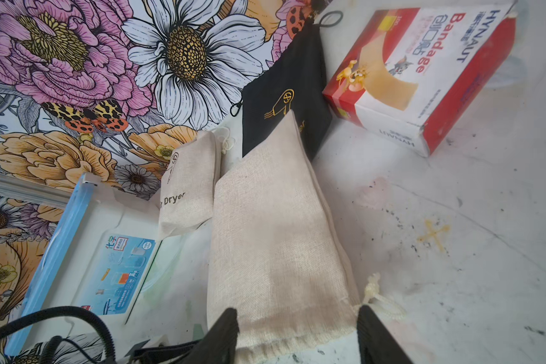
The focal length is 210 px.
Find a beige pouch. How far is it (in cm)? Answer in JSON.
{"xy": [280, 266], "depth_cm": 20.0}
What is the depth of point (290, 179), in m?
0.242
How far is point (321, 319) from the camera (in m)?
0.164
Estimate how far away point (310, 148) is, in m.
0.281
